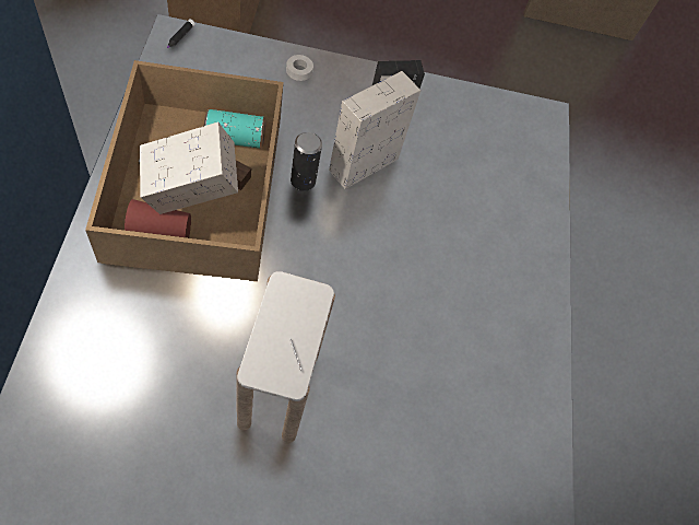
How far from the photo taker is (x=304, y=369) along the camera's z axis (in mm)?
981

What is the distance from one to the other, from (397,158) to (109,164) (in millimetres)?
594

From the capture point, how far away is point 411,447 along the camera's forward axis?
121.3 cm

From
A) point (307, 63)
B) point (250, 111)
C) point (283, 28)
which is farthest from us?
point (283, 28)

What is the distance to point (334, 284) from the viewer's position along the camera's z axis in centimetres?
134.5

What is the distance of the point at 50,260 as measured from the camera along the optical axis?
2088mm

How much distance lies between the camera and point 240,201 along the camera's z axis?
140.1cm

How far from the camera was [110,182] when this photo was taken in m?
1.286

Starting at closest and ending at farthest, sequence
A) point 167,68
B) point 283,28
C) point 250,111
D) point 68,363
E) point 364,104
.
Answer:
point 68,363 → point 364,104 → point 167,68 → point 250,111 → point 283,28

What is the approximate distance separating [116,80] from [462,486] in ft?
6.529

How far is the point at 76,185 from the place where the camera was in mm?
2179

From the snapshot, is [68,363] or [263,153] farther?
[263,153]

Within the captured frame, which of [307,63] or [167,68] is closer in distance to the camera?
[167,68]

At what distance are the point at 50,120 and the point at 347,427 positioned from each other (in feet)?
4.107

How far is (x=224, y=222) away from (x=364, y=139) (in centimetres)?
32.1

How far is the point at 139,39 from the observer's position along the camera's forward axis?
2629mm

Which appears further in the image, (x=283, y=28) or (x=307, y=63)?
(x=283, y=28)

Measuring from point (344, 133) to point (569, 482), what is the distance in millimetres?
761

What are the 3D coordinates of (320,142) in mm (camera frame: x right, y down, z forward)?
(-56, -231, 1336)

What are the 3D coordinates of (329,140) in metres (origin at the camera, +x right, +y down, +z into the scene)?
(-0.044, -0.266, 1.511)

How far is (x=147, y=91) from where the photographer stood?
145.0 cm

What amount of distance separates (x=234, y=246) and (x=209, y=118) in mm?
337

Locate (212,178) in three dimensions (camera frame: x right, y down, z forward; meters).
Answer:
(-0.236, -0.144, 1.189)
